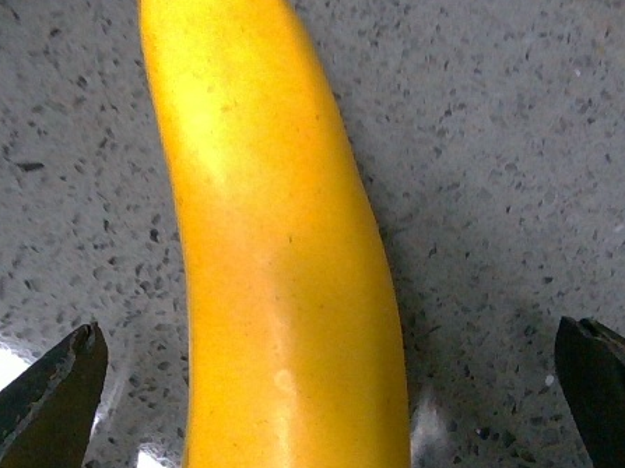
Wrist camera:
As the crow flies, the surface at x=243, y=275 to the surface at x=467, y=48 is 9.2 centimetres.
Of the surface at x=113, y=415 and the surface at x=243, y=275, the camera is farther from the surface at x=113, y=415.
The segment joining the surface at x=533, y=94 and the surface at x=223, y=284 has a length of 9.7 centimetres.
